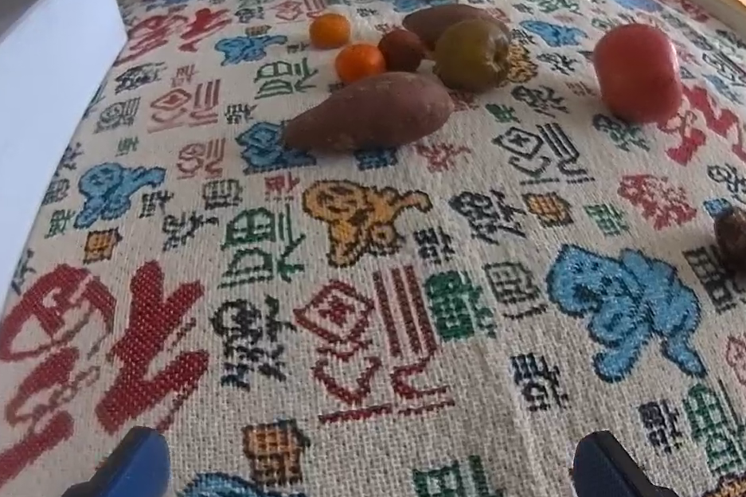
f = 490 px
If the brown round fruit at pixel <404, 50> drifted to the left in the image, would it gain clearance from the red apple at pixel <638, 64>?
Yes.
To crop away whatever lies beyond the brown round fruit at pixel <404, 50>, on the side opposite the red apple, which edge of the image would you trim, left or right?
Left.
